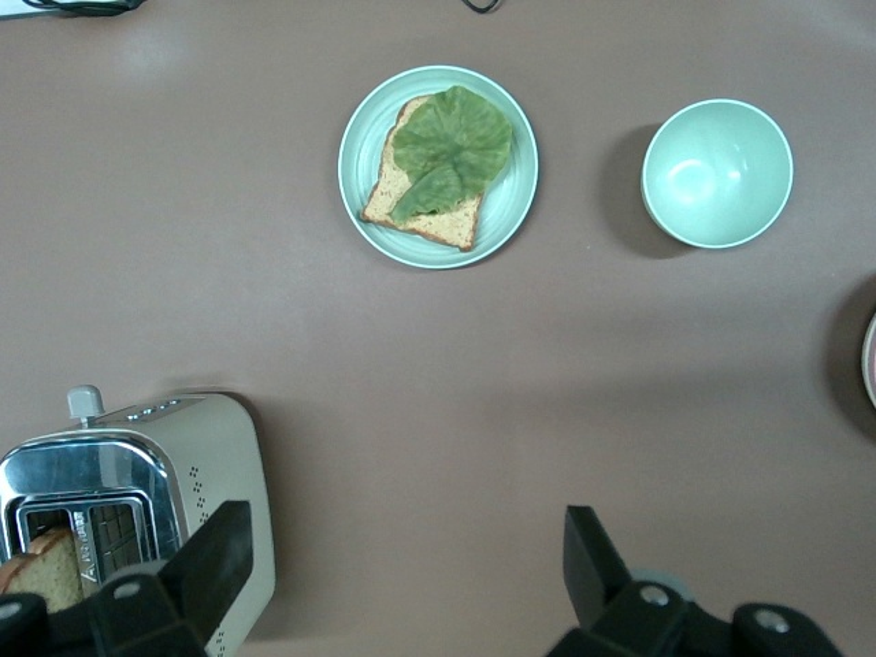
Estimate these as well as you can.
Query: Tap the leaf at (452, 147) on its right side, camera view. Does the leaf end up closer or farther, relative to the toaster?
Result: Closer
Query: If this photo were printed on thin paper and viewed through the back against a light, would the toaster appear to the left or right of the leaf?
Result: Right
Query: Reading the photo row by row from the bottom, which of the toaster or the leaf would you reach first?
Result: The toaster
